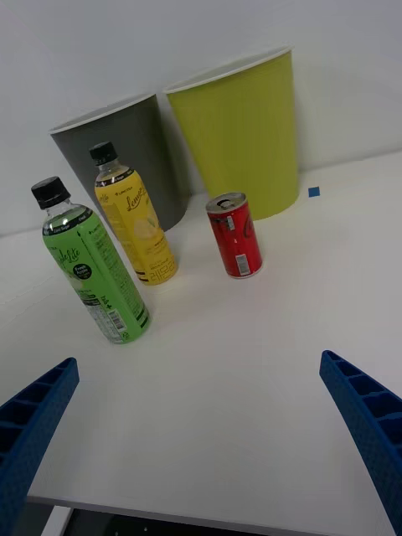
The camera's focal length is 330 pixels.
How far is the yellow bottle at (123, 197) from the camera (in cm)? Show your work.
Real size ≈ 20.8 cm
Opposite edges: (97, 144), (165, 281)
Apparent size = √((165 − 97)² + (281 − 144)²) = 153 px
Depth = focal length × real size / apparent size = 330 × 20.8 / 153 = 44.9 cm
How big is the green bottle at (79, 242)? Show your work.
Real size ≈ 20.7 cm
Opposite edges: (40, 182), (139, 335)
Apparent size = √((139 − 40)² + (335 − 182)²) = 182 px
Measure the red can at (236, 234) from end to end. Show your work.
Real size ≈ 11.2 cm
Opposite edges: (223, 194), (249, 275)
Apparent size = √((249 − 223)² + (275 − 194)²) = 85 px
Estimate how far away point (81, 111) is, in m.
0.681
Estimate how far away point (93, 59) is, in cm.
61.4
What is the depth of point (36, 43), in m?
0.615
